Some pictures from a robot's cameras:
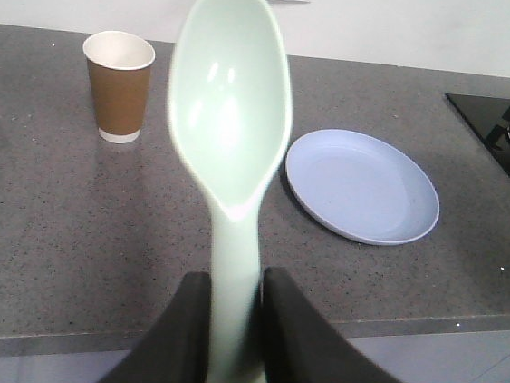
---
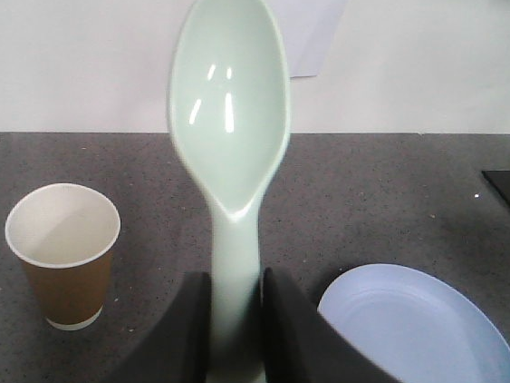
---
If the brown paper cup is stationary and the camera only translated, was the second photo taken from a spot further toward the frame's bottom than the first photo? No
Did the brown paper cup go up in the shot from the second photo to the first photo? Yes
